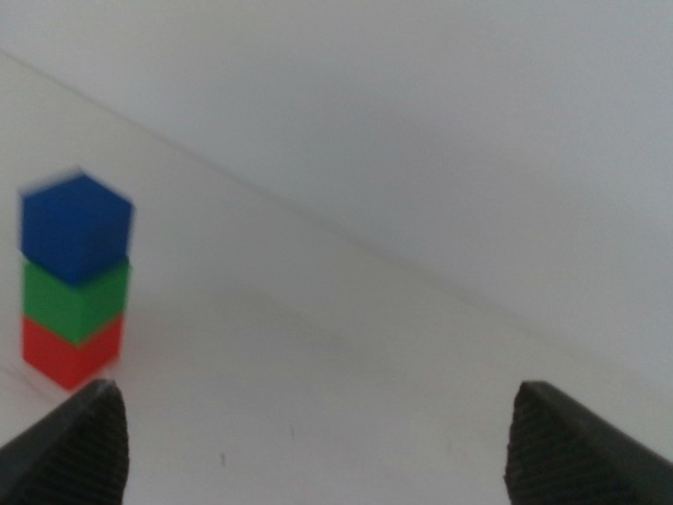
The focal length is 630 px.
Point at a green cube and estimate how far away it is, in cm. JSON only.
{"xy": [73, 310], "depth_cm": 42.6}
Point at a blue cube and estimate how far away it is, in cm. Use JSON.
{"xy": [77, 215], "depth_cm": 39.3}
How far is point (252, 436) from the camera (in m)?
0.482
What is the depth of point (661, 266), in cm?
59.5
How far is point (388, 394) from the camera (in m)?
0.551
